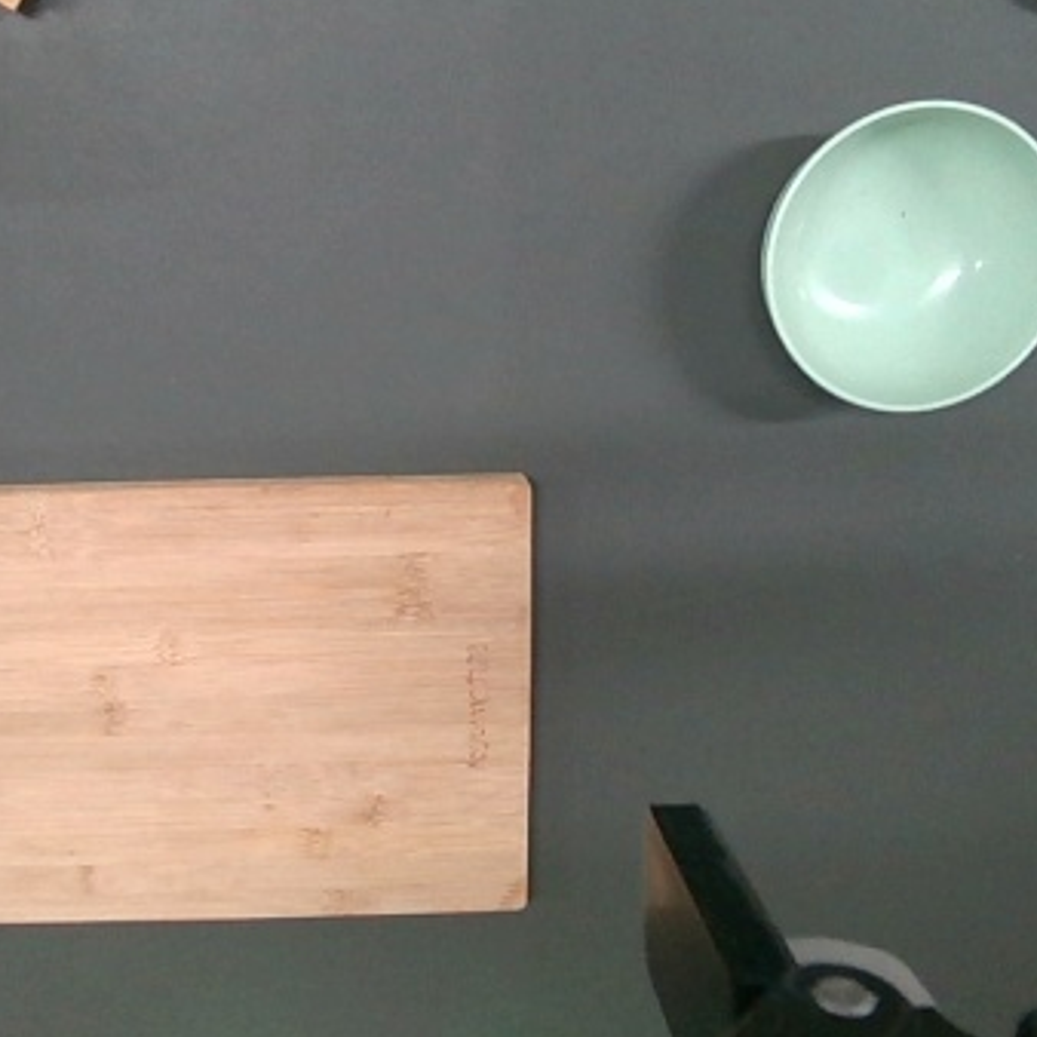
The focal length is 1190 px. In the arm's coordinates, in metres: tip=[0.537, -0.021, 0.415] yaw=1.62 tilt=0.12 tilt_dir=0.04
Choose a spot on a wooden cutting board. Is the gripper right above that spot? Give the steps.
Wooden cutting board: pixel (191, 694)
Spot straight below the gripper: (356, 381)
Offset right in the image ≈ -0.088 m
Offset up in the image ≈ -0.157 m
Image right, in the arm's axes = (cos(yaw), sin(yaw)) = (cos(1.62), sin(1.62)) = (-0.049, 0.999)
Image up, in the arm's axes = (-sin(yaw), cos(yaw)) = (-0.999, -0.049)
Move = offset right × image right + offset up × image up = -0.088 × (-0.049, 0.999) + (-0.157) × (-0.999, -0.049) = (0.161, -0.080) m
New position = tip + move = (0.537, -0.021) + (0.161, -0.080) = (0.698, -0.101) m
Distance to move = √(0.161² + (-0.080)²) = 0.180 m
Lined up (within 0.02 m)? 0.180 ≥ 0.02, so no
